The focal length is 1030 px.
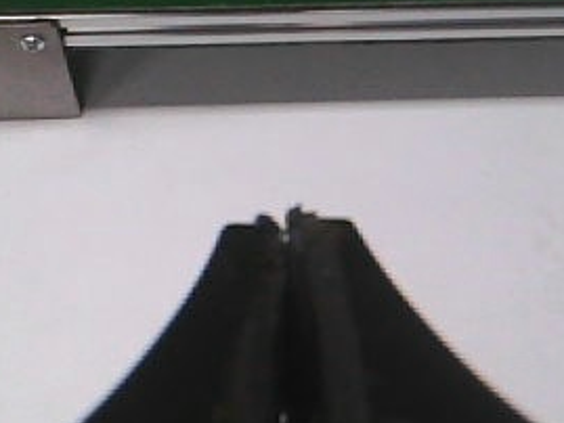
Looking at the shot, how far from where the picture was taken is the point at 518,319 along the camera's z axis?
0.360 metres

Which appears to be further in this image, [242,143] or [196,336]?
[242,143]

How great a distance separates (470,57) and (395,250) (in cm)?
8.4

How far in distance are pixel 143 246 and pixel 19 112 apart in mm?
66

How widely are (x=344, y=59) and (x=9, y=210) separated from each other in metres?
0.135

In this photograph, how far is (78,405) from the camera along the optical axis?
0.344 meters

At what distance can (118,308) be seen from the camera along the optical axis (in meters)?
0.355

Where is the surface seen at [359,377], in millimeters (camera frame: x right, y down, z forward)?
(6, 13, 85)

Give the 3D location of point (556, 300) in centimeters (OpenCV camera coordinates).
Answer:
(9.4, 3.0, 36.3)

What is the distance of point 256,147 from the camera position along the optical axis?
37.7cm

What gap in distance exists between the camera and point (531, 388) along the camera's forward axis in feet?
1.156

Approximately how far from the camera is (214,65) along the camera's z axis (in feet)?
1.268

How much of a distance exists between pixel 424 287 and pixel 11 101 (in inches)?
6.21

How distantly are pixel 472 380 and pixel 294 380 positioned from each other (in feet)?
0.093

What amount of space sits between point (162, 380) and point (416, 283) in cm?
28.1

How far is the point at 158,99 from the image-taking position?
1.249 ft

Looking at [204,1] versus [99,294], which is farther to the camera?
[99,294]

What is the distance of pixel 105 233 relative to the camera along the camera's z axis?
363 millimetres

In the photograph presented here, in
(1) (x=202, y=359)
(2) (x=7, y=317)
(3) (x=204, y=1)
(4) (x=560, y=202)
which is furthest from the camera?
(4) (x=560, y=202)

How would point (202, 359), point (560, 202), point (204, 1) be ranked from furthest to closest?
point (560, 202) → point (204, 1) → point (202, 359)

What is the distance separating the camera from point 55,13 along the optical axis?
0.314m

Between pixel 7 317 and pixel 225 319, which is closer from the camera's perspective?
pixel 225 319

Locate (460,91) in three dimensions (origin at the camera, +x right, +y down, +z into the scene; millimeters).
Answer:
(68, -45, 388)
